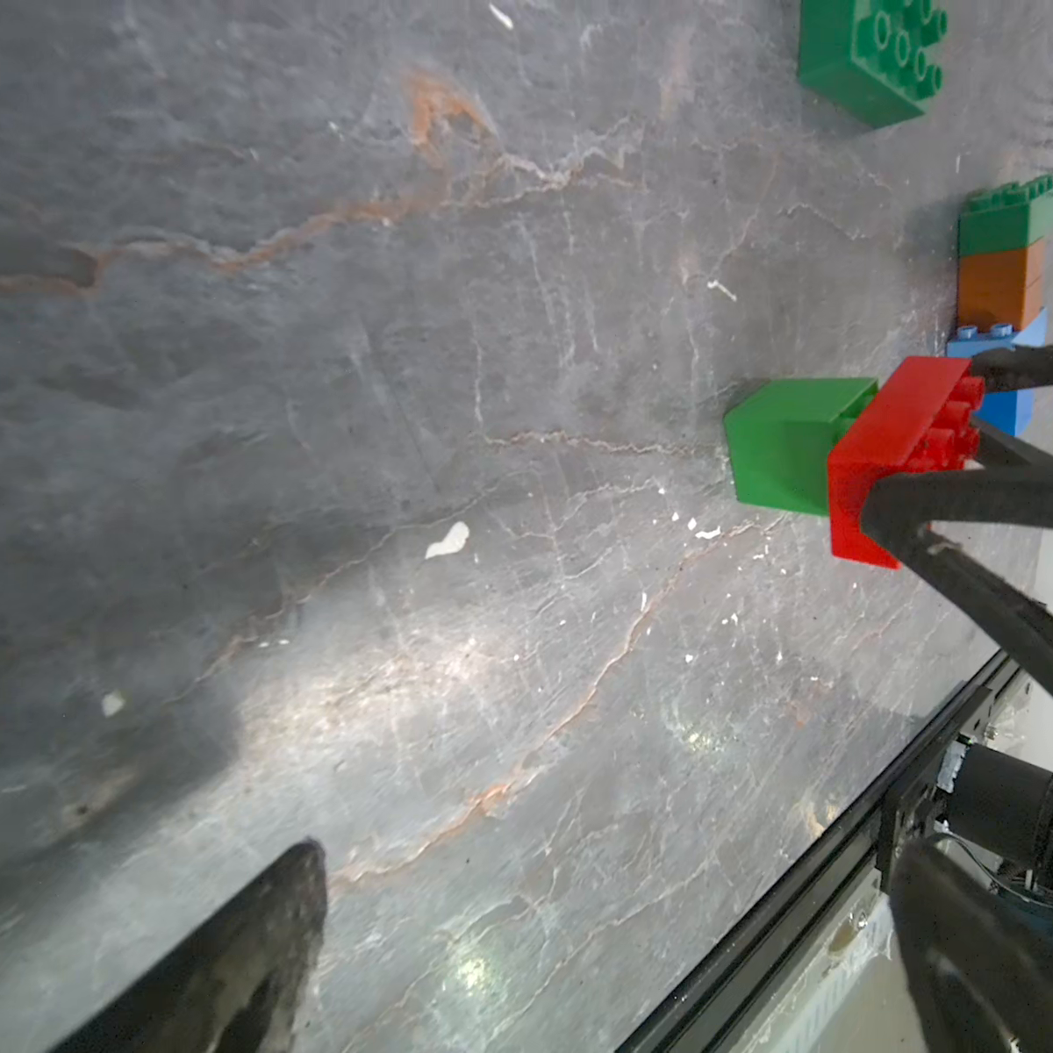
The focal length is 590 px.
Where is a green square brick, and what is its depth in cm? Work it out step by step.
Location: (788, 426)
Edge pixels: (801, 379), (801, 512)
Span in pixels = 512 - 379 = 133 px
Real span ≈ 4.2 cm
Distance = focal length × real span / span in pixels = 590 × 4.2 / 133 = 18.6 cm
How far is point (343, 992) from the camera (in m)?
0.13
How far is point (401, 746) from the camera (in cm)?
13.4
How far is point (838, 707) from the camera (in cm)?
30.1
